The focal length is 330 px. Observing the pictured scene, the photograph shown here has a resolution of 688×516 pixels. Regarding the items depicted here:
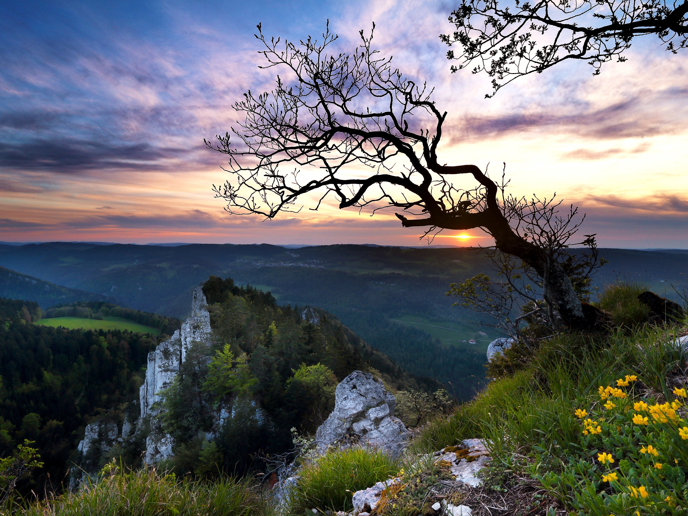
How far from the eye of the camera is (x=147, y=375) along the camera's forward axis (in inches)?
2216

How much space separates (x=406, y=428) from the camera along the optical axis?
1453cm

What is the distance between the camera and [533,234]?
6605 millimetres

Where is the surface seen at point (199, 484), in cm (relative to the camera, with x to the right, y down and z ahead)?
(-165, 258, 373)

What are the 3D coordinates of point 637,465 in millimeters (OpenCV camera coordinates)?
(1771, 1251, 2025)

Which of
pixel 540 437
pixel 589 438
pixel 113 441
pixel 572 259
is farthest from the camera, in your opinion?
pixel 113 441

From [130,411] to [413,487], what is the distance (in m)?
75.3

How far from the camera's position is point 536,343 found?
22.4 ft

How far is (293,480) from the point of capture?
5.22 m

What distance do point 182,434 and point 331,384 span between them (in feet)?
50.5

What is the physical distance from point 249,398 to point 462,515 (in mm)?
33385

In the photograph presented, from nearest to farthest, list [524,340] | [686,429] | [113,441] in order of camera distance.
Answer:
[686,429] → [524,340] → [113,441]

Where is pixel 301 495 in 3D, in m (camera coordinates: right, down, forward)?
(-0.49, 2.67, 3.71)

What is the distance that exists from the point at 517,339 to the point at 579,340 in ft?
8.96

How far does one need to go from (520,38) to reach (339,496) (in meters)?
7.93

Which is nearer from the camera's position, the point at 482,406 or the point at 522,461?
the point at 522,461

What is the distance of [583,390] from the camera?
343 cm

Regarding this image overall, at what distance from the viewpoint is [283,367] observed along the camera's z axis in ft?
132

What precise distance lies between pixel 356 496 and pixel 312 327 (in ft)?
147

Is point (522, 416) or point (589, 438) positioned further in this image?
point (522, 416)

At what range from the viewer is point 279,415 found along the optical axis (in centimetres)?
3299

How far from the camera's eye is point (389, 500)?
274 centimetres

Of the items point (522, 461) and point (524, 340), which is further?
point (524, 340)
